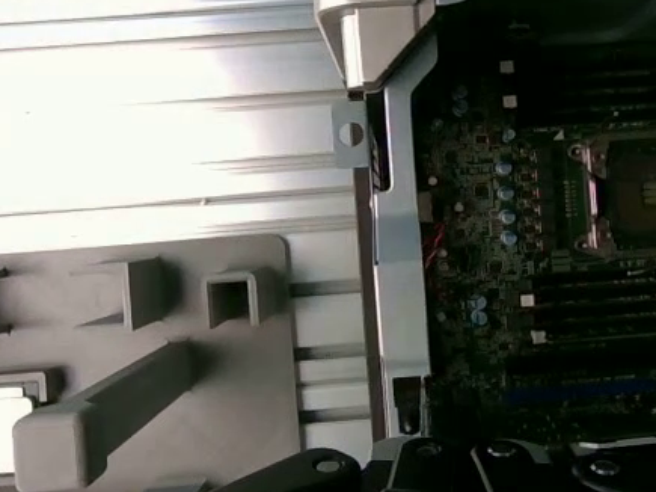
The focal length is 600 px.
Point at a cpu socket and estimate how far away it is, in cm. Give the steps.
Location: (653, 196)
Edge pixels: (645, 131), (655, 251)
Size in pixels = sqrt((655 - 645)^2 + (251 - 131)^2) = 120 px
Real size: about 7.3 cm
Distance from the camera = focal length * real size / size in pixels = 600 * 7.3 / 120 = 36.5 cm
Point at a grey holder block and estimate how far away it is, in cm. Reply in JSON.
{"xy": [144, 290], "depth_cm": 34.3}
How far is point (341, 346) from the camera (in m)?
0.37
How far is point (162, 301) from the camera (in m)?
0.36
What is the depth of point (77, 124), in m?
0.37
